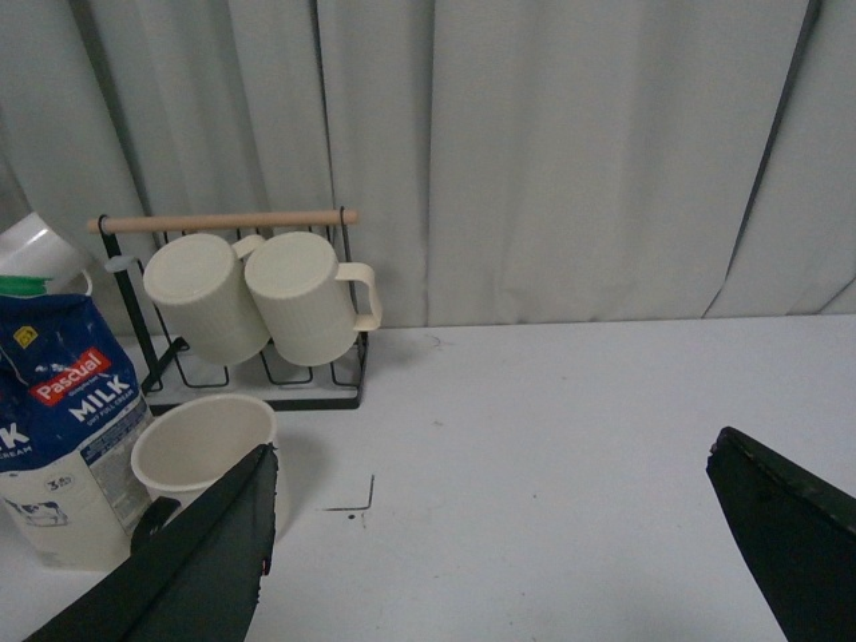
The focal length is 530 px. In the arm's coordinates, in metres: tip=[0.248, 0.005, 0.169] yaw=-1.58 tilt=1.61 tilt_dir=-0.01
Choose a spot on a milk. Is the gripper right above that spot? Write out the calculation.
Milk: at (60, 428)
Spot straight below the gripper: below the image
Offset right in the image: about -0.231 m
Offset up in the image: about 0.170 m
Image right, in the arm's axes = (cos(yaw), sin(yaw)) = (cos(-1.58), sin(-1.58)) = (-0.009, -1.000)
Image up, in the arm's axes = (-sin(yaw), cos(yaw)) = (1.000, -0.009)
Move = offset right * image right + offset up * image up = -0.231 * (-0.009, -1.000) + 0.170 * (1.000, -0.009) = (0.172, 0.229) m
New position = tip + move = (0.248, 0.005) + (0.172, 0.229) = (0.420, 0.234) m
Distance to move = sqrt(0.172^2 + 0.229^2) = 0.286 m
Lined up (within 0.02 m)? 0.286 >= 0.02, so no
